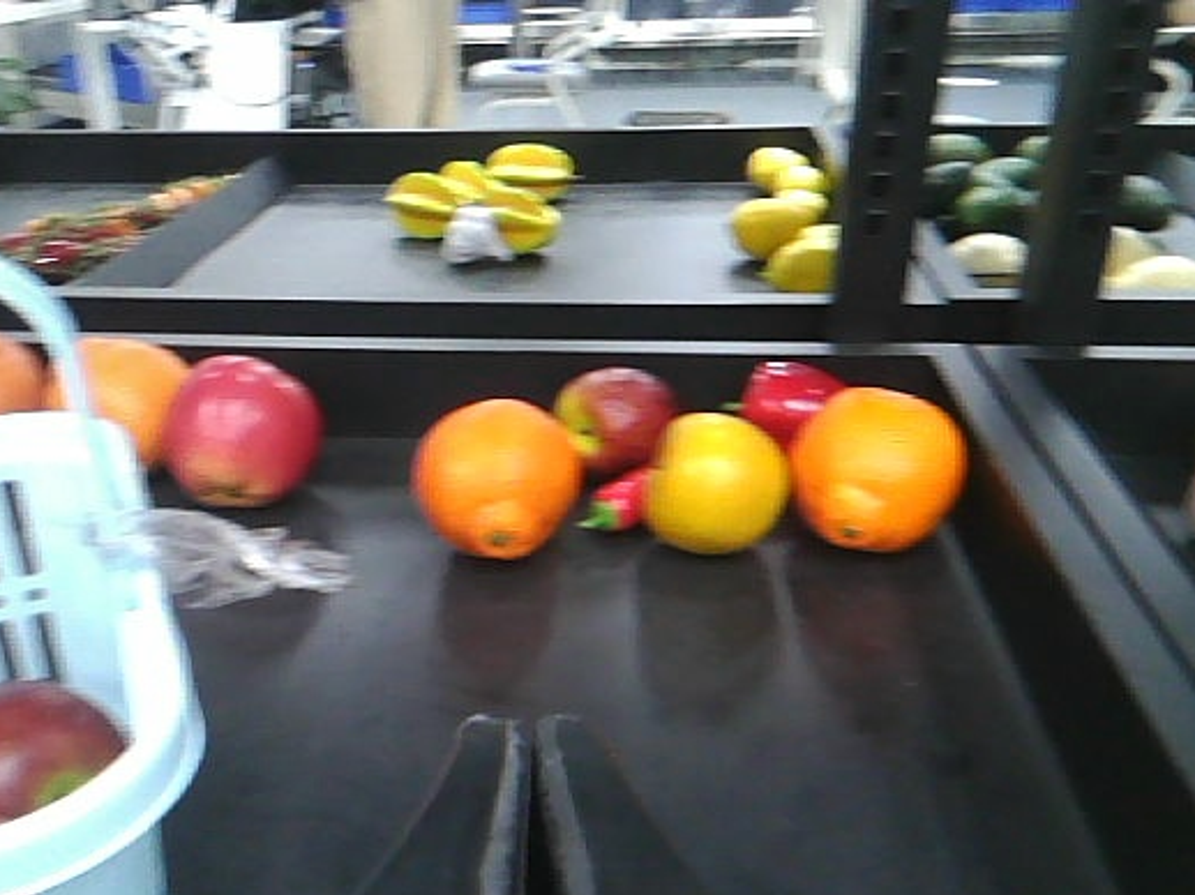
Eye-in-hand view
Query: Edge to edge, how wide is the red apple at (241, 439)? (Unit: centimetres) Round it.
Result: 10 cm
